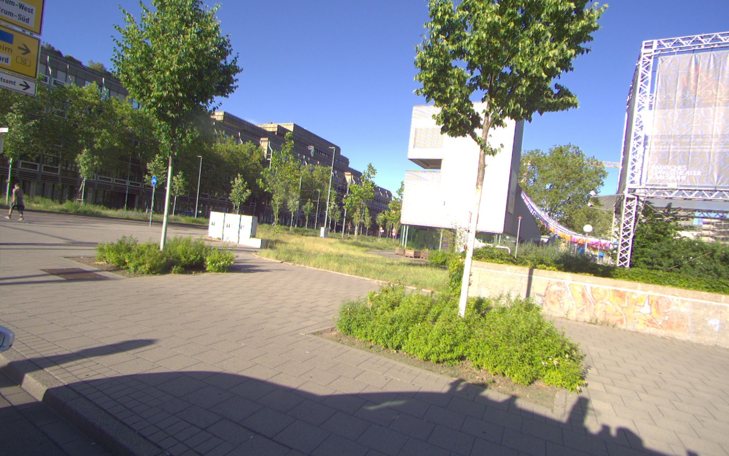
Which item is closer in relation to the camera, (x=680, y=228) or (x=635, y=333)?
(x=635, y=333)

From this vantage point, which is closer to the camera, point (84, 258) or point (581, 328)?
point (581, 328)

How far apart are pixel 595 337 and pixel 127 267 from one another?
9056 millimetres

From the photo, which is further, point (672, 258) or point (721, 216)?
point (721, 216)

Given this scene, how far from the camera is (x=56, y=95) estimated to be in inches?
1837

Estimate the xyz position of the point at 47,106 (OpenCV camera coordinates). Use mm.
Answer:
(-41230, -16343, 48425)

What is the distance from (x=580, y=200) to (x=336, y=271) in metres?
67.6

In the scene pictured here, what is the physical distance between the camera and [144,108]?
8252 millimetres

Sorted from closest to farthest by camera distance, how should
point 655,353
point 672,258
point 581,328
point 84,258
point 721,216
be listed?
point 655,353, point 581,328, point 84,258, point 672,258, point 721,216

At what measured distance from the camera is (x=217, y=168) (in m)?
72.7

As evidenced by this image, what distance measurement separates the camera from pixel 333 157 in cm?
3580

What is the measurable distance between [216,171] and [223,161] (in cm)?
715

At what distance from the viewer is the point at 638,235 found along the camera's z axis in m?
14.2

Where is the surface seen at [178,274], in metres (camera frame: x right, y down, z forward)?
(-3.91, 0.72, 7.81)

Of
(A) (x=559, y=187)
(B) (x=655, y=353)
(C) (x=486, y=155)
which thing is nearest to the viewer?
(C) (x=486, y=155)

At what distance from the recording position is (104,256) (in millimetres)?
8472

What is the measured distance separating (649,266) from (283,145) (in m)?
21.7

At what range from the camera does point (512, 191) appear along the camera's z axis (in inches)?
1285

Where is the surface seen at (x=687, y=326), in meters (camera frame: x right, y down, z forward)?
(5.98, 1.58, 6.97)

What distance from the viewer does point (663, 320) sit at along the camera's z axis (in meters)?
7.13

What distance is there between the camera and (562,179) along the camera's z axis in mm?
70496

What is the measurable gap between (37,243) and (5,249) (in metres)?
1.80

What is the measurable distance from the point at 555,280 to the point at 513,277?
85cm
